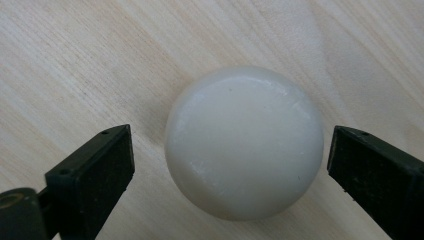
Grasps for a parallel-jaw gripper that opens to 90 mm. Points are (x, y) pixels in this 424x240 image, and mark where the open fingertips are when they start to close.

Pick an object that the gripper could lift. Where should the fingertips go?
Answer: [[161, 170], [314, 95]]

